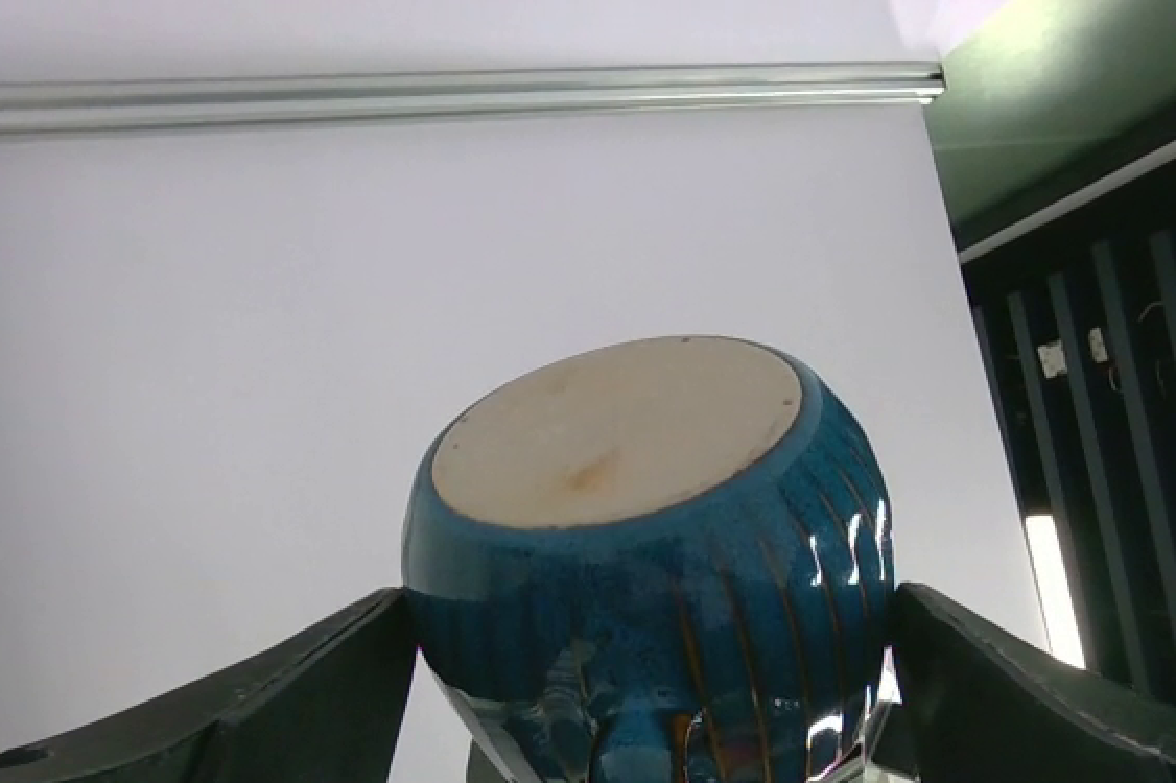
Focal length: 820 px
If you measured from the camera, would the thin metal bar near (x=3, y=109) or the small dark-blue handled cup near (x=648, y=560) be closer?
[A] the small dark-blue handled cup
[B] the thin metal bar
[A] the small dark-blue handled cup
To grasp the small dark-blue handled cup near (x=648, y=560), what opening width is needed?
[A] 130 millimetres
[B] 393 millimetres
[C] 75 millimetres
[D] 226 millimetres
[C] 75 millimetres
How long would a straight line from the small dark-blue handled cup near (x=648, y=560) to the thin metal bar near (x=3, y=109) be?
[A] 764 millimetres
[B] 1191 millimetres
[C] 1855 millimetres
[D] 491 millimetres
[A] 764 millimetres
